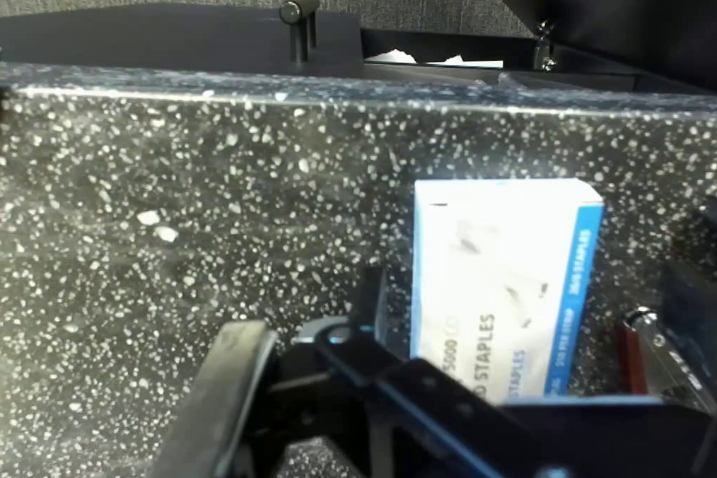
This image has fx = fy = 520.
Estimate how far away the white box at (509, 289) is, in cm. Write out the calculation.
True size ≈ 5.7 cm
Edges: (413, 287), (586, 292)
Size in the image = sqrt((586 - 413)^2 + (292 - 287)^2) = 173 px
Depth = focal length * true size / size in the image = 520 * 5.7 / 173 = 17.1 cm
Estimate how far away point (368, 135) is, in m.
0.160
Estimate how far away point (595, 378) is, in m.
0.211
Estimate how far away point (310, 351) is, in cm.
11.3
